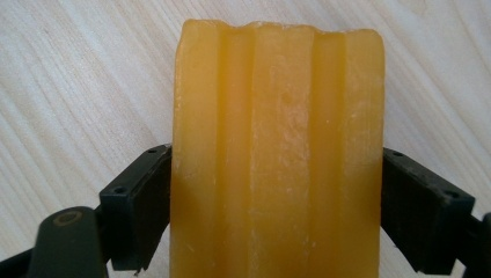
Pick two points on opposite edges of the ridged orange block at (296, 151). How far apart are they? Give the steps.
True size ≈ 6.3 cm
Edge pixels: (173, 148), (381, 154)
Size in pixels = sqrt((381 - 173)^2 + (154 - 148)^2) = 208 px
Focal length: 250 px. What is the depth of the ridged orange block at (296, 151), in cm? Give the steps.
Distance from the camera = focal length * true size / size in pixels = 250 * 6.3 / 208 = 7.6 cm
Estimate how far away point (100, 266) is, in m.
0.05
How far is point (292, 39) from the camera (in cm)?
7.4
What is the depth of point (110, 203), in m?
0.06
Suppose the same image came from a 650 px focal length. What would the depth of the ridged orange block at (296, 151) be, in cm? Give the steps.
Distance from the camera = focal length * true size / size in pixels = 650 * 6.3 / 208 = 19.7 cm
